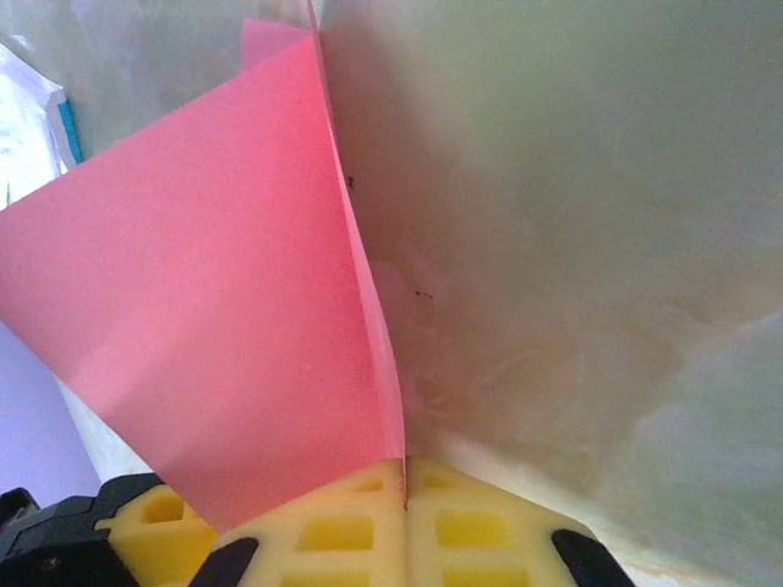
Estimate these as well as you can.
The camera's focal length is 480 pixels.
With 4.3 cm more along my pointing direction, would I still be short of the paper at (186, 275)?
No.
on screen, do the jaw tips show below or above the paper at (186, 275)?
Below.
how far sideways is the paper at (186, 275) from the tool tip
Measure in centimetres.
4.4 left
